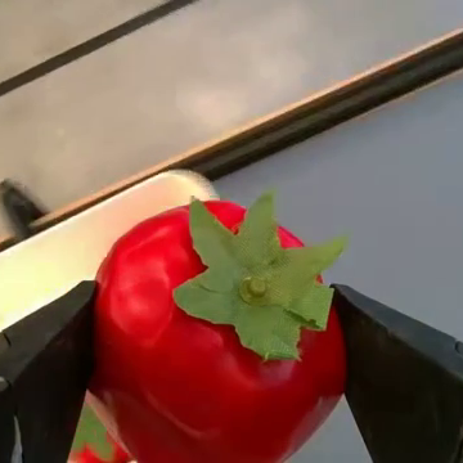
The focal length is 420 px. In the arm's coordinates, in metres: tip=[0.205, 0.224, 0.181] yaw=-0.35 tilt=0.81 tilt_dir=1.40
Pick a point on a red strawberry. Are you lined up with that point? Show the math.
Red strawberry: at (194, 347)
Spot straight below the gripper: (210, 308)
Gap right in the picture: about -0.001 m
Gap up in the picture: about -0.014 m
Picture right, in the arm's axes = (cos(yaw), sin(yaw)) = (cos(-0.35), sin(-0.35)) = (0.939, -0.343)
Picture up, in the arm's axes = (-sin(yaw), cos(yaw)) = (0.343, 0.939)
Move = gap right * picture right + gap up * picture up = -0.001 * (0.939, -0.343) + (-0.014) * (0.343, 0.939) = (-0.006, -0.013) m
Goal = tip + move = (0.205, 0.224) + (-0.006, -0.013) = (0.199, 0.211) m
Distance to move = sqrt((-0.006)^2 + (-0.013)^2) = 0.014 m
Lined up (within 0.02 m)? 0.014 < 0.02, so yes
